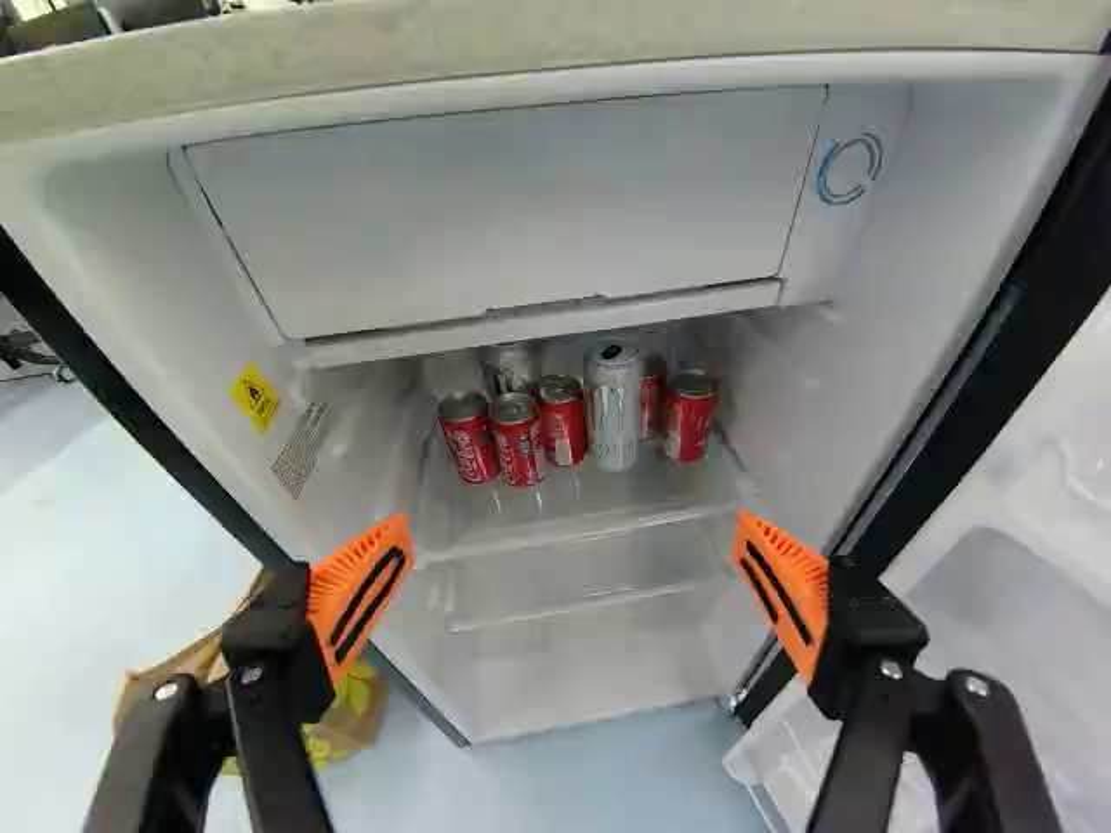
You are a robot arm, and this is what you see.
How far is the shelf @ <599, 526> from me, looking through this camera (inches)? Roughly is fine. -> 18 inches
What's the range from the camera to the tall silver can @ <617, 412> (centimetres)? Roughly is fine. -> 44 centimetres
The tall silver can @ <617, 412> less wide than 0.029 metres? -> no
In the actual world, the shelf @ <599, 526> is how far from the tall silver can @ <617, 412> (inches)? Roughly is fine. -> 5 inches
